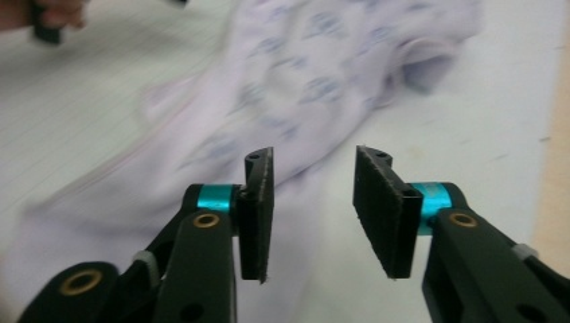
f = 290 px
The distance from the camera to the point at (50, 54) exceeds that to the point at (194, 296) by 24.8 cm.
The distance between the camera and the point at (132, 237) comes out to 17.0 cm.
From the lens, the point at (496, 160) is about 18.9 cm away.
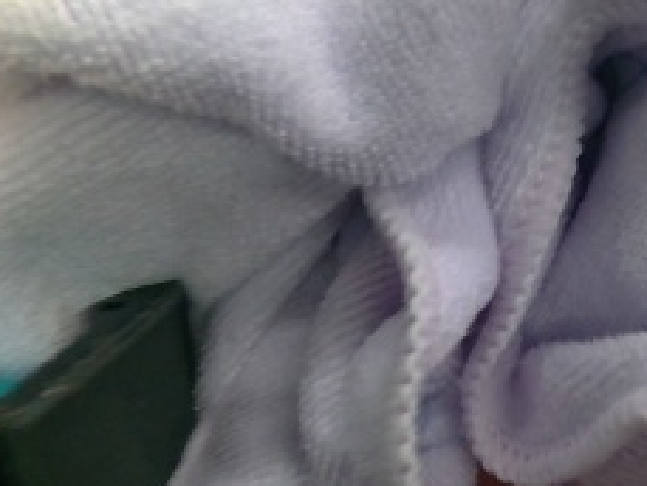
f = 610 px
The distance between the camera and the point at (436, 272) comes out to 7.2 cm.
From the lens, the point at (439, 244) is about 7.4 cm away.
